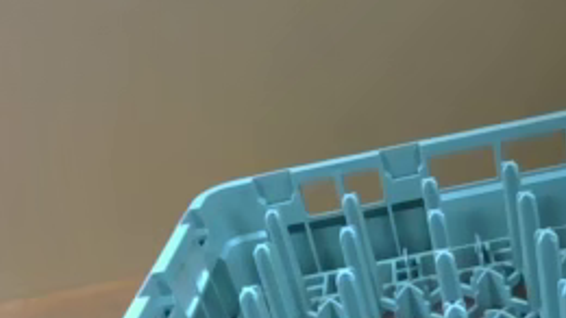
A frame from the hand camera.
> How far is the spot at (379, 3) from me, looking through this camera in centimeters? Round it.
roughly 58 centimetres
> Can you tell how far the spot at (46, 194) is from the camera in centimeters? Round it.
roughly 66 centimetres
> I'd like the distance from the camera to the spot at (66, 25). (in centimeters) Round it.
roughly 61 centimetres
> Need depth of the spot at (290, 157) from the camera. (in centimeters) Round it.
roughly 63 centimetres
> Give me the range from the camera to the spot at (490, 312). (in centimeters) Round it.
roughly 40 centimetres
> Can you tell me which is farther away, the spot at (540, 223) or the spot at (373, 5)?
the spot at (373, 5)
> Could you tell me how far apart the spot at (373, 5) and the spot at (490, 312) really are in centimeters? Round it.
roughly 28 centimetres
